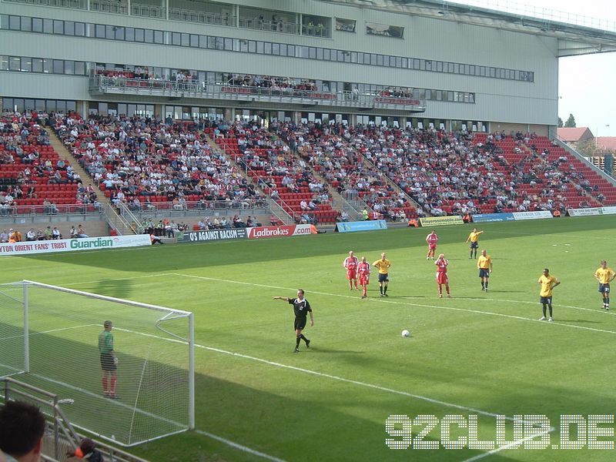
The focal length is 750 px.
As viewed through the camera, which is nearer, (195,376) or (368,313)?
(195,376)

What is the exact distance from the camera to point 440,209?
64625 mm

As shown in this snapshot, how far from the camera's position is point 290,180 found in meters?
59.7

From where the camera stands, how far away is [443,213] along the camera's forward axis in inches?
2552

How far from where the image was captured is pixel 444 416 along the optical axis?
14562 mm

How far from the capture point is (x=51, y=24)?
181 ft

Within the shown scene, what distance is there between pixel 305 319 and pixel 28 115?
137 ft

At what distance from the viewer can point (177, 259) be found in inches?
1564

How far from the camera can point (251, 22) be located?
64.9 metres

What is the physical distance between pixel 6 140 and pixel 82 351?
117 feet

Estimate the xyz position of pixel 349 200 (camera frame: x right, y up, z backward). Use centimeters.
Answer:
(343, 248, -6156)

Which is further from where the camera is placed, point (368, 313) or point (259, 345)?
point (368, 313)

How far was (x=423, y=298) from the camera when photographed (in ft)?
91.2

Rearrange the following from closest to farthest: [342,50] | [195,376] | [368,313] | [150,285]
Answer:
[195,376] < [368,313] < [150,285] < [342,50]

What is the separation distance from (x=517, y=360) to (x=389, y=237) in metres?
33.6

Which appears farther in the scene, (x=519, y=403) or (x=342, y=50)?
(x=342, y=50)

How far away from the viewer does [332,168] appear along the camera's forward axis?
212 feet

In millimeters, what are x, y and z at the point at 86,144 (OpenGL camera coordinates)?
(-15770, 6171, -53688)

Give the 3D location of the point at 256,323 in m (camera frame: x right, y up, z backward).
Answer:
(-1.58, -2.86, -23.25)

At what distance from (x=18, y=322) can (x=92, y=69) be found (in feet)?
130

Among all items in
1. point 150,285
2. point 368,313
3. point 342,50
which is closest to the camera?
point 368,313

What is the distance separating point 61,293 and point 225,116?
40.8 meters

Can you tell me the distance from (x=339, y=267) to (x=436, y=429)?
22.4 meters
